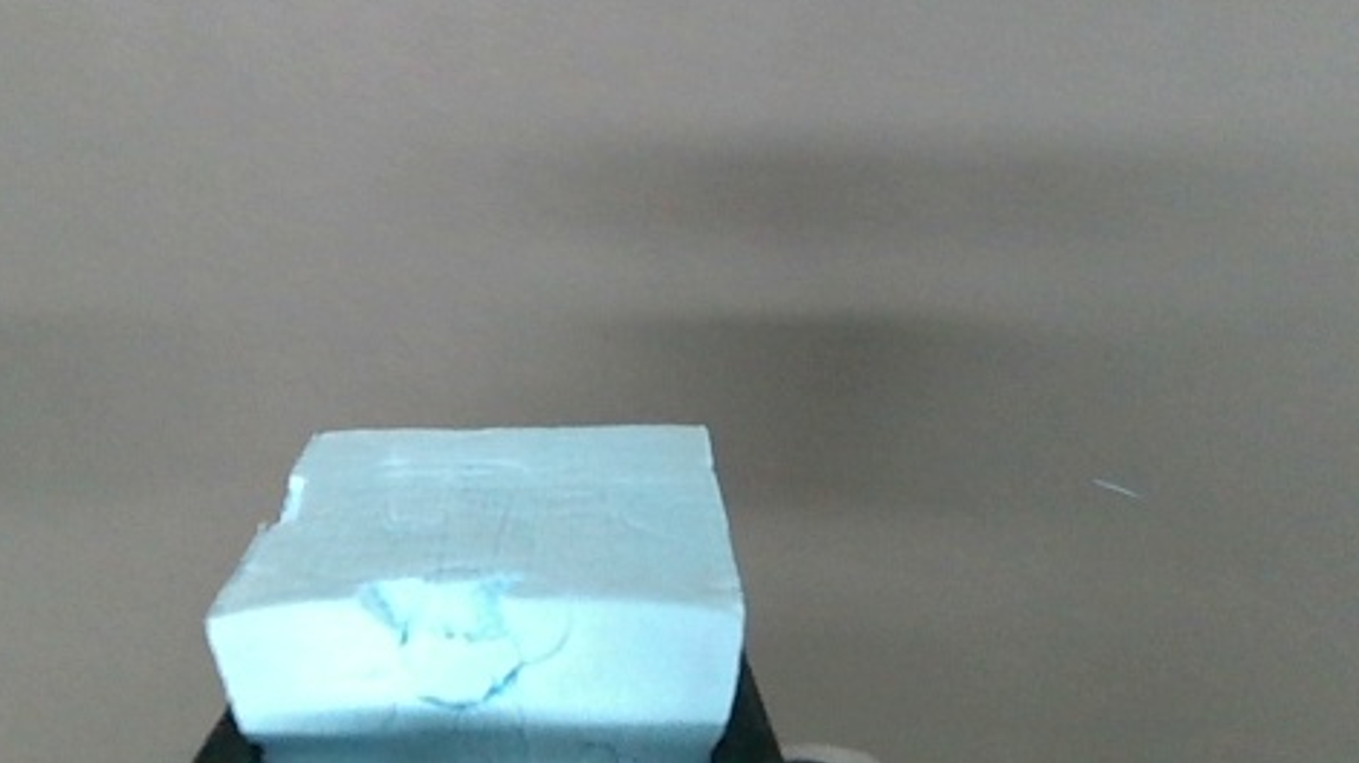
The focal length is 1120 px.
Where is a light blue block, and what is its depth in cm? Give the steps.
Location: (475, 643)
Endpoints: (236, 713), (727, 709)
Size in the image = sqrt((727 - 236)**2 + (713 - 709)**2) = 491 px
Real size ~ 5.5 cm
Distance = focal length * real size / size in the image = 1120 * 5.5 / 491 = 12.5 cm
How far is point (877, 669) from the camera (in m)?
0.429
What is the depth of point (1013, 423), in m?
0.398
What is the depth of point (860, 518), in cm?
41.0
